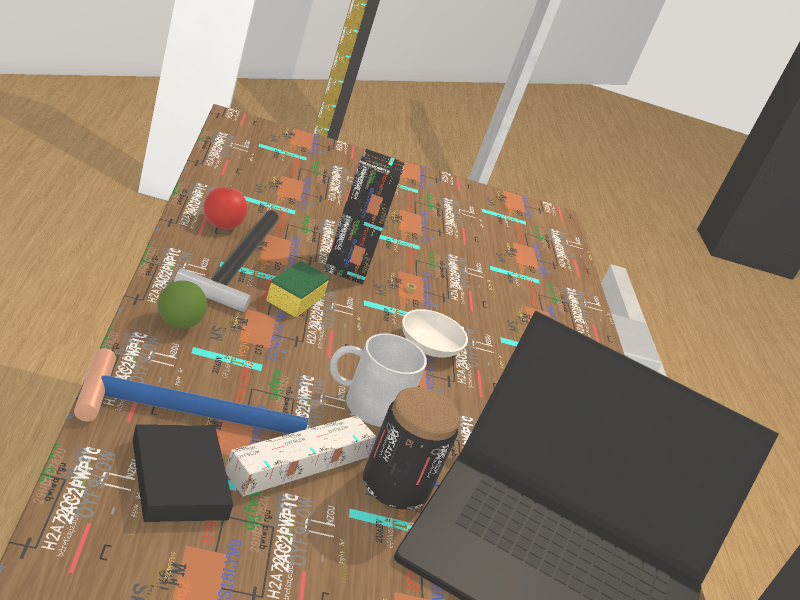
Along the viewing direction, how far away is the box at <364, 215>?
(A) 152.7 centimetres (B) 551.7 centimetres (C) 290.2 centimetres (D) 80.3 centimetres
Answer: (A) 152.7 centimetres
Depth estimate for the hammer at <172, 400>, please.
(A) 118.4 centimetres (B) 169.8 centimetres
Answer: (A) 118.4 centimetres
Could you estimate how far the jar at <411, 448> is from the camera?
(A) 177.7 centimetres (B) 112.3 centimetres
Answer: (B) 112.3 centimetres
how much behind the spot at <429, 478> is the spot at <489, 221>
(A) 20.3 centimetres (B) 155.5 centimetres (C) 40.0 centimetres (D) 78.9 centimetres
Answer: (D) 78.9 centimetres
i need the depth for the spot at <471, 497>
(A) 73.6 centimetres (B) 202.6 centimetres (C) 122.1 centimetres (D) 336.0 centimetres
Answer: (C) 122.1 centimetres
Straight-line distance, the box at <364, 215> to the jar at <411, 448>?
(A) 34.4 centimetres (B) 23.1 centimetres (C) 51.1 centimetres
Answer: (C) 51.1 centimetres
